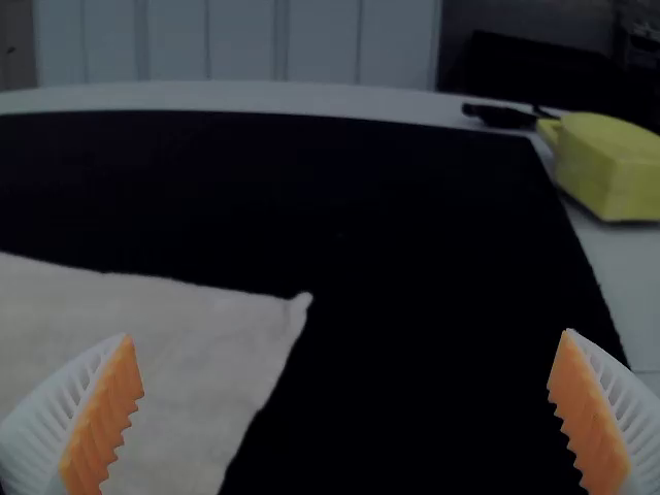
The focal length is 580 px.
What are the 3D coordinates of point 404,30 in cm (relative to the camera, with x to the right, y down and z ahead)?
(39.7, -134.5, 311.2)

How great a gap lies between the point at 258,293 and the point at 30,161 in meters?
0.469

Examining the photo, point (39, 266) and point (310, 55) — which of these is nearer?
point (39, 266)

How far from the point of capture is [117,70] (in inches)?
134.89

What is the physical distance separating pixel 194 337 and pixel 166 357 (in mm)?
29

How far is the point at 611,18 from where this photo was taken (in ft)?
10.364

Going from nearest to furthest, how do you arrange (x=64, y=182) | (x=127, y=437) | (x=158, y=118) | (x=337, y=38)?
(x=127, y=437) → (x=64, y=182) → (x=158, y=118) → (x=337, y=38)

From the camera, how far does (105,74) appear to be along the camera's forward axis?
11.319 ft

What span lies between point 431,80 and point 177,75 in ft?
5.326

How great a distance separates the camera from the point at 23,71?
11.312 feet

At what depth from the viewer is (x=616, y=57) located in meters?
3.213

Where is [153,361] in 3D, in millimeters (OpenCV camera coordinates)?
(-127, 71, 371)

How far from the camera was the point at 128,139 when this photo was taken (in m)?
0.747

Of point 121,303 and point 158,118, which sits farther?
point 158,118

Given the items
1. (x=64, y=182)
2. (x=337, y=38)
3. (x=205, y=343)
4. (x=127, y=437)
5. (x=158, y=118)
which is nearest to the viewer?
(x=127, y=437)

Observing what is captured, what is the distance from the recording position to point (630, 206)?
23.14 inches

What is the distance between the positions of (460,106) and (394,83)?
2457 mm

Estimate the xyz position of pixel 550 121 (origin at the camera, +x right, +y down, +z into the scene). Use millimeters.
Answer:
(308, -198, 753)

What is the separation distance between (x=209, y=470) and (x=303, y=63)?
129.41 inches

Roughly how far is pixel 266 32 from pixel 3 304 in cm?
315.4

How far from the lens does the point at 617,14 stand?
3.121 m

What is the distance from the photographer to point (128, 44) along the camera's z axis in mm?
3318

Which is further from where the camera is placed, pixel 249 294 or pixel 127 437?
pixel 249 294
